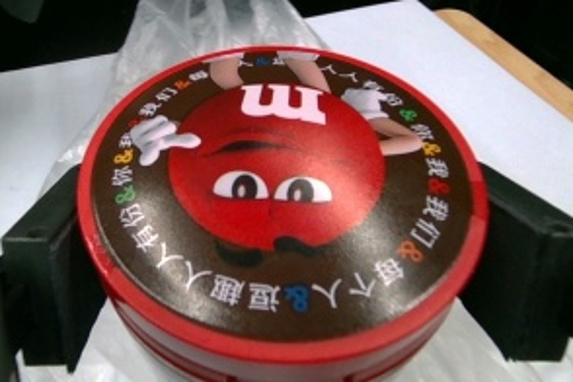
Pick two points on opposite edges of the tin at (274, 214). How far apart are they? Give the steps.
Real size ≈ 6.5 cm
Endpoints: (80, 214), (486, 214)
Apparent size = 486 − 80 = 406 px
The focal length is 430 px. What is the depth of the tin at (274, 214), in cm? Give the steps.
Depth = focal length × real size / apparent size = 430 × 6.5 / 406 = 6.9 cm
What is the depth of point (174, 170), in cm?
7.4
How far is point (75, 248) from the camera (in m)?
0.071
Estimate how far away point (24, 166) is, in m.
0.332
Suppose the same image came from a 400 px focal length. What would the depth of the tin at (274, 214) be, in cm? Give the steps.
Depth = focal length × real size / apparent size = 400 × 6.5 / 406 = 6.4 cm
